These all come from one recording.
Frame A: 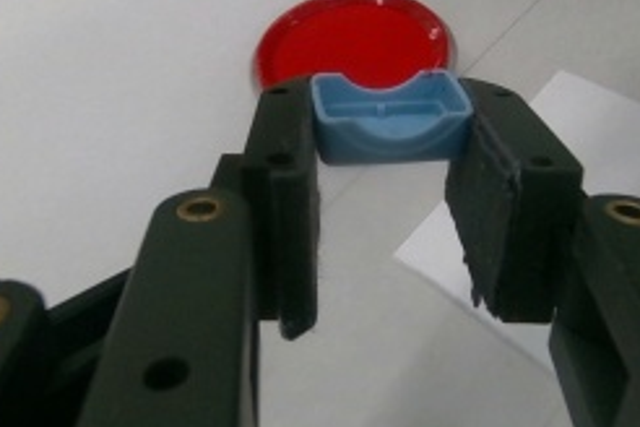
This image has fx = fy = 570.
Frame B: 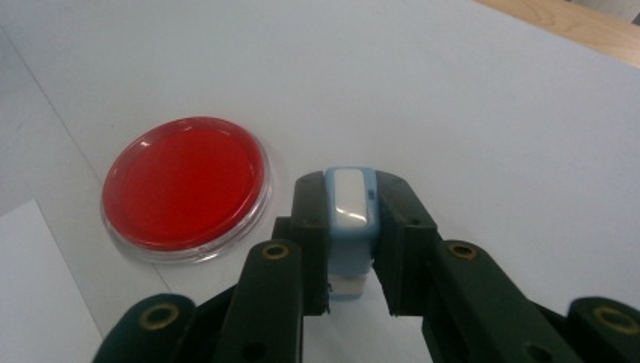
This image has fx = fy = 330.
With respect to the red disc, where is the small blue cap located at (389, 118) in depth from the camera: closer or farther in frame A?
Closer.

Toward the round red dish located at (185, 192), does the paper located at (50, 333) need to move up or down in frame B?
Up.

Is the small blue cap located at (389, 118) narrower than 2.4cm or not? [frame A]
Yep.

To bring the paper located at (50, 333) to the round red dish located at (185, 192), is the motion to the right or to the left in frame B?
Right.

